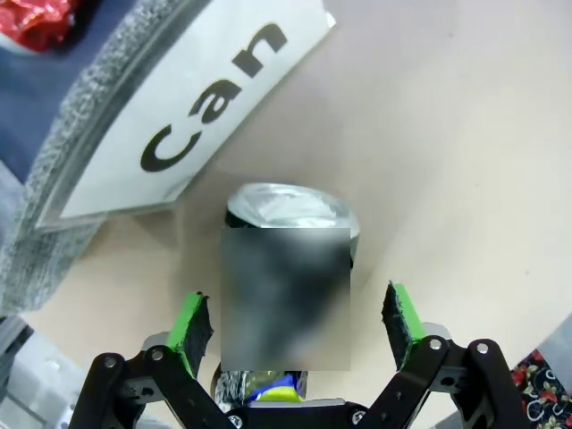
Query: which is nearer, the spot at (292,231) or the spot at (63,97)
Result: the spot at (292,231)
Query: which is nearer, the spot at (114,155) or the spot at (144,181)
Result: the spot at (114,155)
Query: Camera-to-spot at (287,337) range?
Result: 129 millimetres
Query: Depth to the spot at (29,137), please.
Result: 140 millimetres
